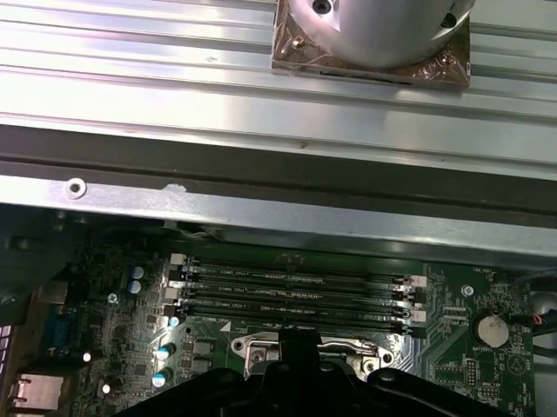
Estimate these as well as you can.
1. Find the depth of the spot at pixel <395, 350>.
22.0cm
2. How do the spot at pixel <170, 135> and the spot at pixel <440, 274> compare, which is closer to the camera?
The spot at pixel <440, 274>
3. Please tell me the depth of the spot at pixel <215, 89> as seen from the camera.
27.5cm
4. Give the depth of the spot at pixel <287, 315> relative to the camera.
22.0cm
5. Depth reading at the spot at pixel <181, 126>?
26.8cm
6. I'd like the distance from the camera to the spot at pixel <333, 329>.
22.0cm
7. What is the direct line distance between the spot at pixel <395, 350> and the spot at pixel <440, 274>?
5.9cm
